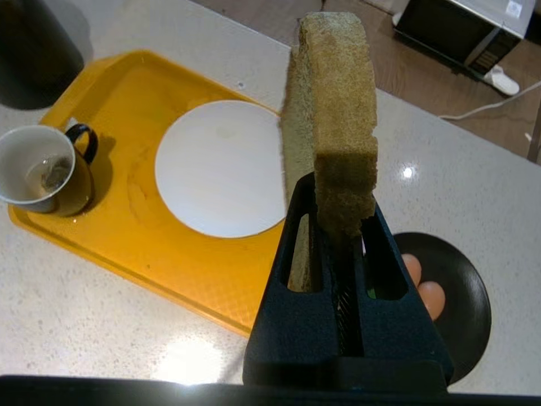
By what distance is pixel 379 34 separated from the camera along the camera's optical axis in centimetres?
170.4

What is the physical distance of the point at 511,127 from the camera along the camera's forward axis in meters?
1.617

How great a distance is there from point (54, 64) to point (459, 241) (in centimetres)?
60.6

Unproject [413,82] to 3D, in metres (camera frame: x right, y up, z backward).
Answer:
(0.672, 0.566, -1.648)

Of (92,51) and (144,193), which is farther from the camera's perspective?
(92,51)

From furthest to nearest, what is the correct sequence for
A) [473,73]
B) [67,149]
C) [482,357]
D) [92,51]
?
[473,73]
[92,51]
[482,357]
[67,149]

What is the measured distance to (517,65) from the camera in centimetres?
171.2

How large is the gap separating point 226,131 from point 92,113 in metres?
0.187

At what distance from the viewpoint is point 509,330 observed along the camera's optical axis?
48.1cm

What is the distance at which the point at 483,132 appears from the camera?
1.598 meters

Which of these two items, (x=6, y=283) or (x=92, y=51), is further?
(x=92, y=51)

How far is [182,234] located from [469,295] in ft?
1.318

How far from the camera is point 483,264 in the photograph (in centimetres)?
50.6

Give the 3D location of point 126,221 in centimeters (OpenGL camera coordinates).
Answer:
(-18.8, -2.4, -48.3)

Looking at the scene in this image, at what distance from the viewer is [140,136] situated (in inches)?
20.45

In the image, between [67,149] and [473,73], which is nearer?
[67,149]

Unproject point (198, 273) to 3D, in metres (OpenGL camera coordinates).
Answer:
(-0.093, -0.090, -0.472)

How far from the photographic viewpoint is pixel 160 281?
0.464 meters

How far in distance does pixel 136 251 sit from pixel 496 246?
1.683 ft

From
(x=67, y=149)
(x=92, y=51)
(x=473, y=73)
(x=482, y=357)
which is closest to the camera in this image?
(x=67, y=149)

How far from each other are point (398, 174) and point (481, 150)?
6.19 inches

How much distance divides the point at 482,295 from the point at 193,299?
39.1 cm

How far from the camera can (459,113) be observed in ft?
5.315
